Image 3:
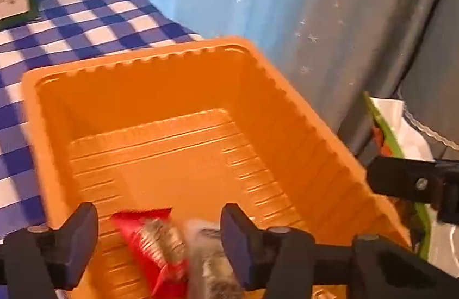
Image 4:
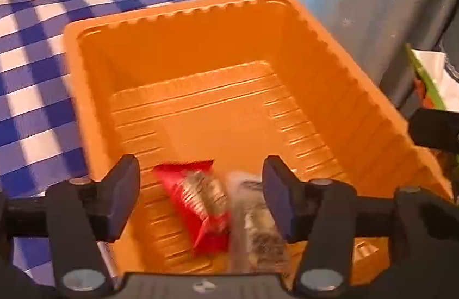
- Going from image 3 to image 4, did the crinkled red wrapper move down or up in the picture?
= up
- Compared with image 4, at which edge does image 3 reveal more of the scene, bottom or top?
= top
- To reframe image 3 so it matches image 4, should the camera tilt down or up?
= down
